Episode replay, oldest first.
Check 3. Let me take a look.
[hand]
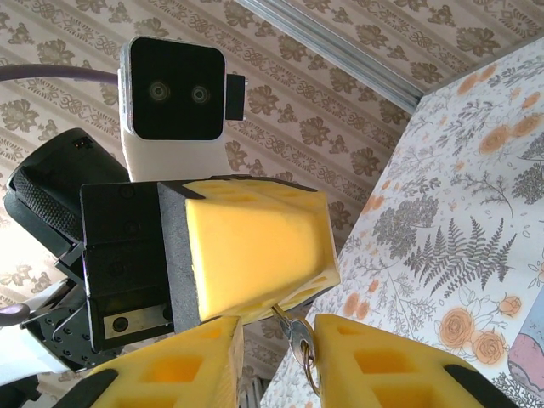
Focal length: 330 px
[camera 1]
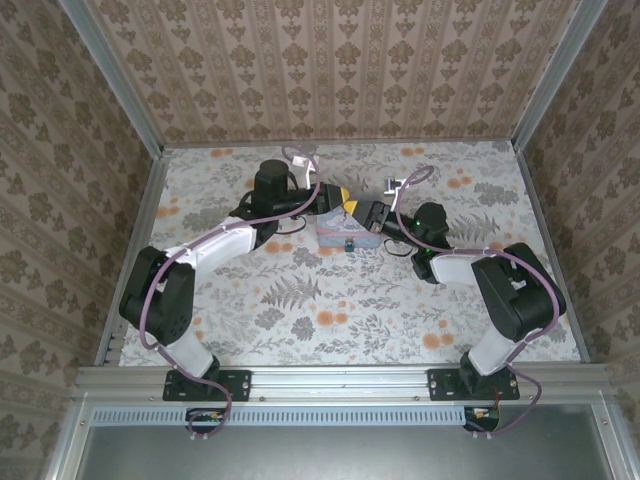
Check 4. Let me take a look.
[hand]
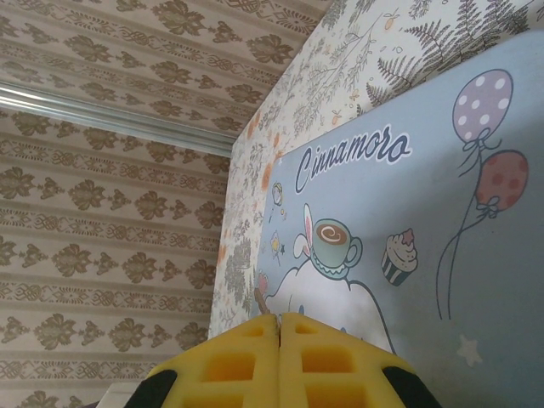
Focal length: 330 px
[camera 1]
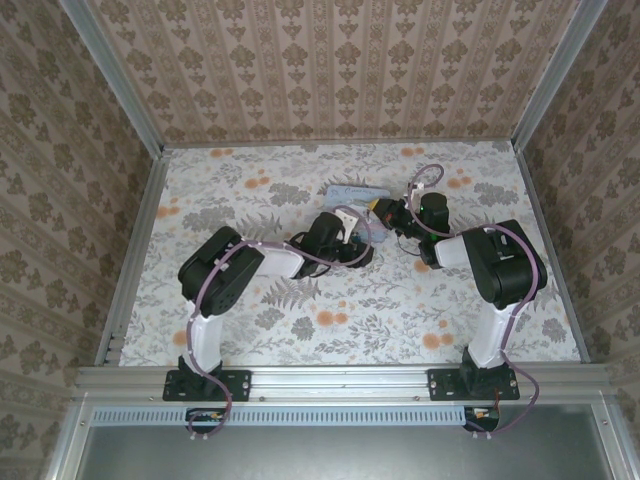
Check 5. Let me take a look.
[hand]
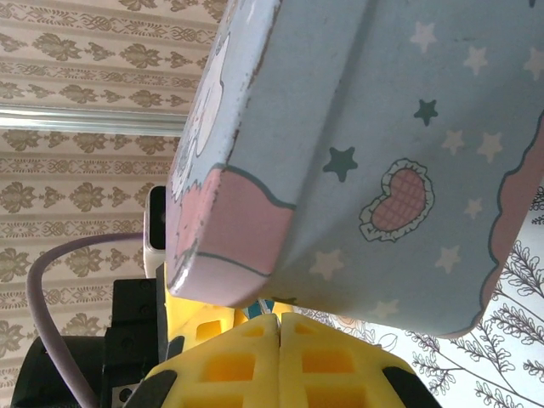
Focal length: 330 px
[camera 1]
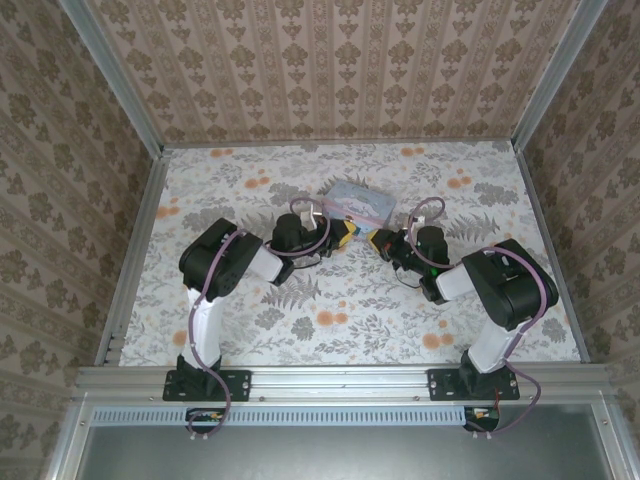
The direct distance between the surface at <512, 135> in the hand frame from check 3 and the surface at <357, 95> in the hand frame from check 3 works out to 42.3 cm.
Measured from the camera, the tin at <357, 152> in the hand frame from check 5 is 5.8 cm away.
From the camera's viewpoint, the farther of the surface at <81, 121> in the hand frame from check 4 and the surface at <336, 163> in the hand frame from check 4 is the surface at <81, 121> in the hand frame from check 4.
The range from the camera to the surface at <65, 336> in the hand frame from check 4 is 65.9 cm.
